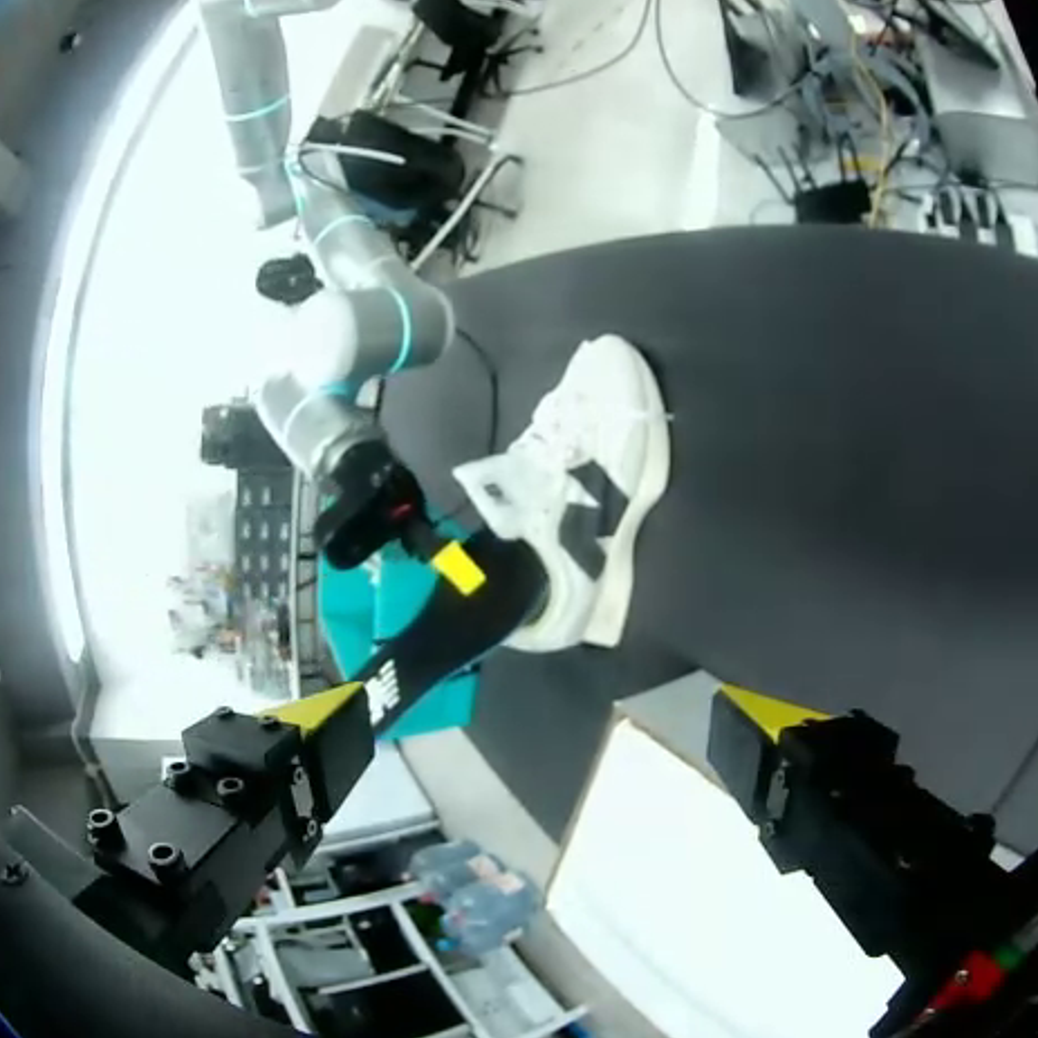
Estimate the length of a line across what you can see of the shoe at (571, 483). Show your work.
Physical size ≈ 23.2 cm
Edges: (545, 396), (620, 640)
Size in the image = √((620 − 545)² + (640 − 396)²) = 255 px
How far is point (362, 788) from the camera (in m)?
2.706
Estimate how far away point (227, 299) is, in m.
2.348
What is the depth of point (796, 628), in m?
0.294
